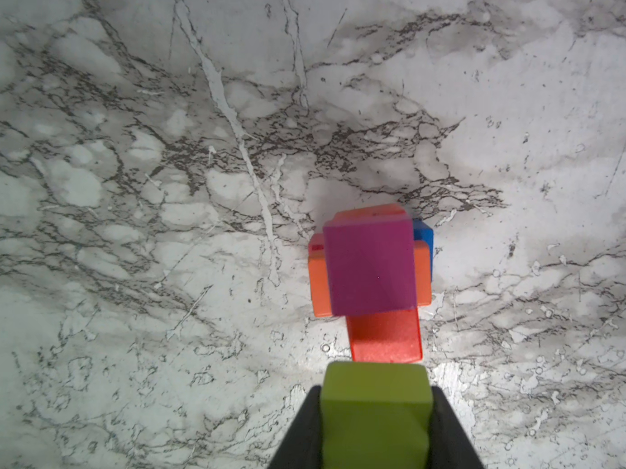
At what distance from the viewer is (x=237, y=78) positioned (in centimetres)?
18.3

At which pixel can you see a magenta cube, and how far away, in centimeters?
(368, 267), 10.0 centimeters

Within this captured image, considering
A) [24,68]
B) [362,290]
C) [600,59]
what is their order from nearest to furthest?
[362,290] → [600,59] → [24,68]

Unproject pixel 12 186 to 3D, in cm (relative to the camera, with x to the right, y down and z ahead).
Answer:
(-16.7, -2.6, 21.3)

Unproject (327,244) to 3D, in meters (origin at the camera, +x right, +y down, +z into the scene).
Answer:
(0.006, 0.003, 0.101)

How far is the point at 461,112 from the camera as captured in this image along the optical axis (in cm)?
16.7

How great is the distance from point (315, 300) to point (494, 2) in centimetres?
18.3

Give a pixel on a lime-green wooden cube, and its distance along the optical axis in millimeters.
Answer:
(375, 426), 79 millimeters

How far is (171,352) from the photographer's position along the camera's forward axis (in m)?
0.221

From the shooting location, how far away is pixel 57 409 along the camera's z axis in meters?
0.239

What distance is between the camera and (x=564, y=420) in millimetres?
192

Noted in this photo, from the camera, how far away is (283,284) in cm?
20.2

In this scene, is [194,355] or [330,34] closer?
[330,34]

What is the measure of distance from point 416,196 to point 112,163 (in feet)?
0.589

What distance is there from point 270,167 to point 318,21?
0.081 metres

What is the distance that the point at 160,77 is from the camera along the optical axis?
0.622 feet

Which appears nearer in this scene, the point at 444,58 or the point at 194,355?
the point at 444,58

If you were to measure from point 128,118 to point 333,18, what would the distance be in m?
0.127

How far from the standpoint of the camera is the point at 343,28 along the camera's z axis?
0.556 ft
